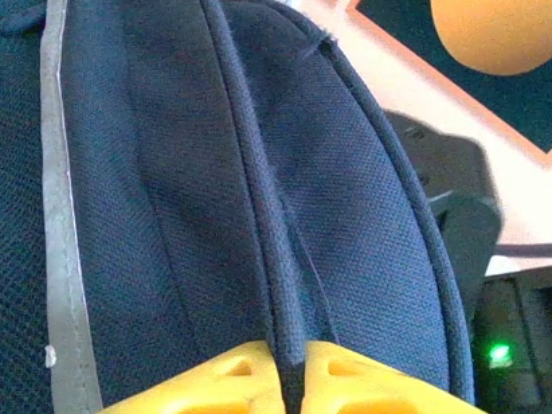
Please tell me whether the surface at (308, 203) or the surface at (8, 66) is farther from the camera.
1) the surface at (308, 203)
2) the surface at (8, 66)

2)

Range to the surface at (108, 47)?
1) 5 centimetres
2) 8 centimetres
3) 11 centimetres
4) 15 centimetres

4)

How far back is the surface at (269, 114) relative to the surface at (421, 243), as seen by the camera in centimetres?

2 centimetres

Quick sanity check: the surface at (433, 46) more than 30 centimetres out from the camera?
1) Yes
2) No

1)

Check: the surface at (58, 335) nearer than 20 centimetres to camera?
1) No
2) Yes

2)

